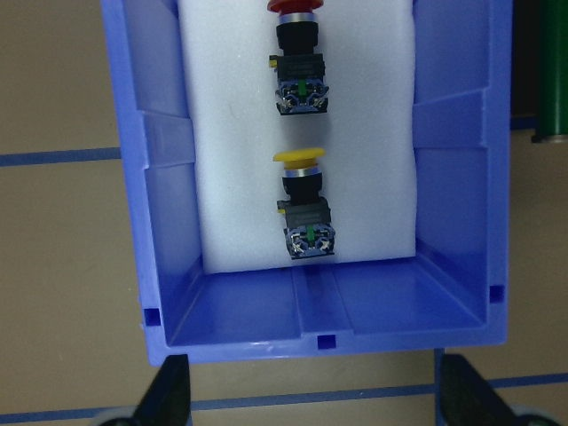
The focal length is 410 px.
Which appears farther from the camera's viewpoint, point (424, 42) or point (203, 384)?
point (203, 384)

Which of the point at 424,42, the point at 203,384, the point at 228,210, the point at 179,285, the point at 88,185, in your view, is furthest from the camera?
the point at 203,384

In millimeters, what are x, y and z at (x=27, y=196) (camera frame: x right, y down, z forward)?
(-219, -15, 349)

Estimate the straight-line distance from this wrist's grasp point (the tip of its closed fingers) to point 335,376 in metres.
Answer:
0.248

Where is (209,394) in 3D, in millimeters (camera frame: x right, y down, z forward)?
(-73, 169, 386)

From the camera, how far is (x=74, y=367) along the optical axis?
0.377 m

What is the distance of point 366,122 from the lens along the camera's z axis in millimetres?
312

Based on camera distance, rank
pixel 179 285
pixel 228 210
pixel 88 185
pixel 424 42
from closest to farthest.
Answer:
pixel 179 285
pixel 424 42
pixel 228 210
pixel 88 185

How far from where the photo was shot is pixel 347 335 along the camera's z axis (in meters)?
0.229

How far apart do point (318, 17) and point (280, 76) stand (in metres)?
0.062

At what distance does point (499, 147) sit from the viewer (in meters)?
0.212

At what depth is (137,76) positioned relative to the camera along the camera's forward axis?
0.696 feet

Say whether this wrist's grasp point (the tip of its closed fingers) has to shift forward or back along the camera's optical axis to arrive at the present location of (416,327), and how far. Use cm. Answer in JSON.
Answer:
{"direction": "forward", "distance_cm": 7.1}

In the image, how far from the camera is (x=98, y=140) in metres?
0.342

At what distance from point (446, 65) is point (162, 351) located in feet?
0.784

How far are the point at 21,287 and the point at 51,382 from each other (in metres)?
0.093

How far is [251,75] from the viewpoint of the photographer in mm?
307

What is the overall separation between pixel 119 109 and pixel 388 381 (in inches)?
13.04

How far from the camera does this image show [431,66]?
27.6 cm

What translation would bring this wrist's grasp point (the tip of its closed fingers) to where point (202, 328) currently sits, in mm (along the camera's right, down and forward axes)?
(-63, 11, 88)

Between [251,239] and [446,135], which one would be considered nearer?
[446,135]

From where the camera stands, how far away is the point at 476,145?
0.719 ft

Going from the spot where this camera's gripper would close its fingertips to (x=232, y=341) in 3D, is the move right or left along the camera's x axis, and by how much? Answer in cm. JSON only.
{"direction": "left", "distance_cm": 4.3}

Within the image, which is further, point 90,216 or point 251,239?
point 90,216

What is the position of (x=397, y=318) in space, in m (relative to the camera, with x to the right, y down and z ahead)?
(0.065, 0.061, 0.242)

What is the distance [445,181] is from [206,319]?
177mm

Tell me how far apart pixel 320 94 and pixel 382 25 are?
0.074m
